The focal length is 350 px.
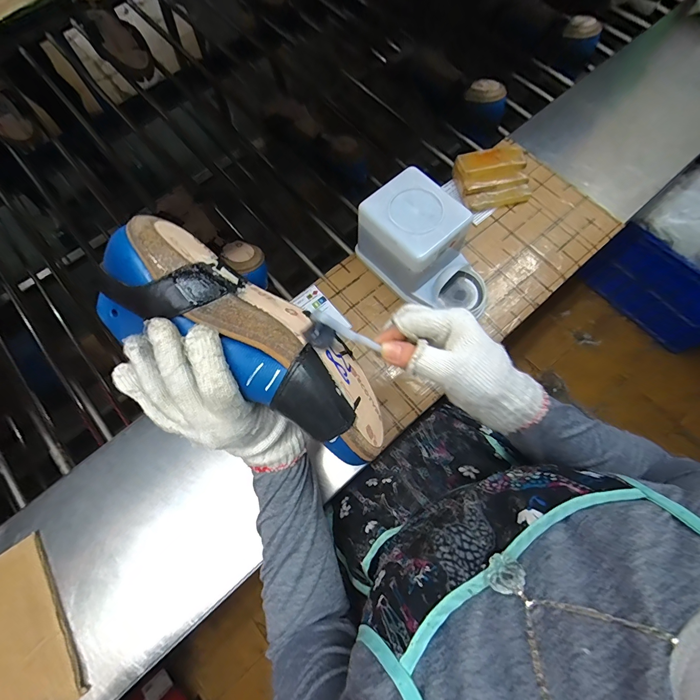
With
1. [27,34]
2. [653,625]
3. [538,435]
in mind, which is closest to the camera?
[653,625]

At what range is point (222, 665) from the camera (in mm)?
1035

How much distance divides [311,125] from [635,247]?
1138 millimetres

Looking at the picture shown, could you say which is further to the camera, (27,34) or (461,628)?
(27,34)

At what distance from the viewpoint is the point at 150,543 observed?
406 millimetres

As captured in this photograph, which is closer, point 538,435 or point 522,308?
point 538,435

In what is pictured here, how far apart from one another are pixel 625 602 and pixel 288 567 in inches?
10.04

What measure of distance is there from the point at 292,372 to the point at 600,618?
0.193 metres

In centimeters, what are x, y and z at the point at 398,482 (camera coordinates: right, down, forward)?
(6.1, 16.5, 43.9)

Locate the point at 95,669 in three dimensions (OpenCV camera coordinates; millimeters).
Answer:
(-268, 336, 371)

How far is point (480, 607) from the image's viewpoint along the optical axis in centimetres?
19.7

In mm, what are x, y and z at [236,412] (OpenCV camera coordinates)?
(-78, 43, 241)

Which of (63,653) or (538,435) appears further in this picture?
(63,653)

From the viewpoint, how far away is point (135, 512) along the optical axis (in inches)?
16.40

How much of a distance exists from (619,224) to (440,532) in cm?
55.7

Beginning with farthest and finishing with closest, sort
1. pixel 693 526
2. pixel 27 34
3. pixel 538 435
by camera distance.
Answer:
pixel 27 34, pixel 538 435, pixel 693 526

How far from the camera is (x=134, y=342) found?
251mm

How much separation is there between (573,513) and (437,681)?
0.119 meters

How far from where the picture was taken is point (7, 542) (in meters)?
0.413

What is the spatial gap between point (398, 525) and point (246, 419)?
24.4 cm

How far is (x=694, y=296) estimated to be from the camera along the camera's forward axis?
43.88 inches

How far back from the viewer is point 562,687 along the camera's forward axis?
5.63 inches

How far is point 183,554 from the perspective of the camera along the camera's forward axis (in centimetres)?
40.3
